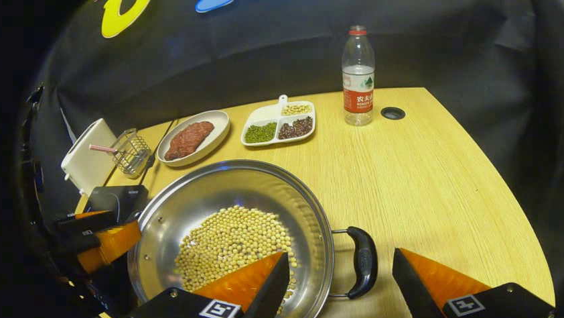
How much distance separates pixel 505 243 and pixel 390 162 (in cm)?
23.9

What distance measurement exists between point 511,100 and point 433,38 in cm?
34.5

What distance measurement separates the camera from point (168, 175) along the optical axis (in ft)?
1.467

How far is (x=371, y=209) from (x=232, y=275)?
0.703 feet

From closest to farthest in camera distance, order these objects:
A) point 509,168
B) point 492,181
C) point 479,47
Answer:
point 492,181 < point 479,47 < point 509,168

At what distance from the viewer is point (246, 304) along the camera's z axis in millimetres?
80

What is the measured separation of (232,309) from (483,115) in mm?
772

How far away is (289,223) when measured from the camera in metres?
0.262

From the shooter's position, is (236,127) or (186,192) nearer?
(186,192)

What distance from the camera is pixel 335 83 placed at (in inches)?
21.41

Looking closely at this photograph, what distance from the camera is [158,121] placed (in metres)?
0.700

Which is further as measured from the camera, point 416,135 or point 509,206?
point 416,135

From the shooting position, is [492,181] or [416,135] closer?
[492,181]

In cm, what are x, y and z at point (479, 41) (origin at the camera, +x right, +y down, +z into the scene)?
(50.8, -39.6, 31.2)

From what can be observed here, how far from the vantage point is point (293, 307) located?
178 mm

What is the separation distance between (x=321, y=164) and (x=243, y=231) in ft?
0.579

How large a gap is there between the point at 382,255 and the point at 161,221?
0.312 metres

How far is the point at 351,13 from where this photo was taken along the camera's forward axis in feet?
1.262

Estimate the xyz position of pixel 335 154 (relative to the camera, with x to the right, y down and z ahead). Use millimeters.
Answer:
(93, -9, 366)

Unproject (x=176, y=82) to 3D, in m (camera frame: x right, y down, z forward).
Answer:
(-0.345, -0.262, 0.577)

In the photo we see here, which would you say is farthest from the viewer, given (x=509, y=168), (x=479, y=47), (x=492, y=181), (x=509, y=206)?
(x=509, y=168)

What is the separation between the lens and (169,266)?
248mm

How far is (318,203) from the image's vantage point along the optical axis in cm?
20.9
